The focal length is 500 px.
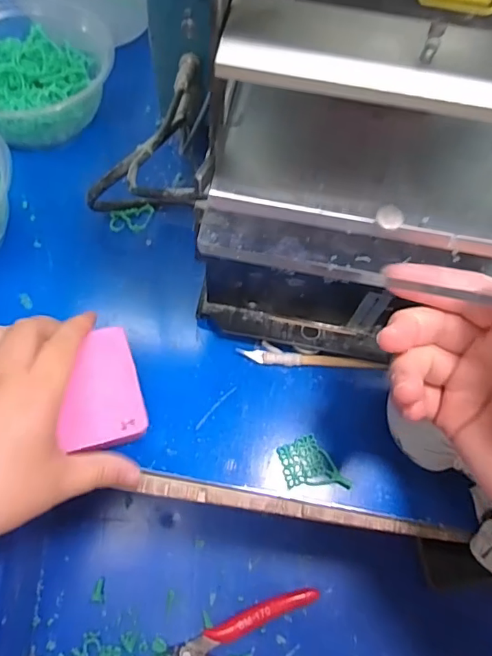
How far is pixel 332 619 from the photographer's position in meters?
0.41

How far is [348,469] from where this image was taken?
32.2 centimetres

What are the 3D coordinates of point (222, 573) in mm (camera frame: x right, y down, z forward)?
(-19, 200, 418)

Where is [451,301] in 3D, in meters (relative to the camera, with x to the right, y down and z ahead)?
(0.093, -0.012, 0.226)

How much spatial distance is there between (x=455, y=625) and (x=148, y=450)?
28.8 centimetres

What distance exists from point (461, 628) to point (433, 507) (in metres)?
0.17

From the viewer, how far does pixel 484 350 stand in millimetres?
226

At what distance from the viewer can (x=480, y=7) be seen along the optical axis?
0.444ft

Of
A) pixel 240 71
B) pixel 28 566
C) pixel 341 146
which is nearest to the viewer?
pixel 240 71

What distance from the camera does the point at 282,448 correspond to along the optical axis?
0.32 meters

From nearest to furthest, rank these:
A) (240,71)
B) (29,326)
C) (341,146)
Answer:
(240,71) → (341,146) → (29,326)

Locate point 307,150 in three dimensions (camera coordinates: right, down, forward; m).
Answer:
(0.028, -0.081, 0.224)

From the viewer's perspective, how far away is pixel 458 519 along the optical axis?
0.30 m

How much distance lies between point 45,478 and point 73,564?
196mm

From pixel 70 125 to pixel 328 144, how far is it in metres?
0.27

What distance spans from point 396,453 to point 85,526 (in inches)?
10.40

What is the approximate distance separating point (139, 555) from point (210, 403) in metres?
0.17

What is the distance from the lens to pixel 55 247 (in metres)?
0.37

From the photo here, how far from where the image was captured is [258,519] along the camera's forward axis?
17.02 inches

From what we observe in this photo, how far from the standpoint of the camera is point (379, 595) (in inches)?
16.20

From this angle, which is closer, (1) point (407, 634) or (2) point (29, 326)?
(2) point (29, 326)

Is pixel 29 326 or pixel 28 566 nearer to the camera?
pixel 29 326

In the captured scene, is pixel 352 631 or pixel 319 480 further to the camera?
pixel 352 631
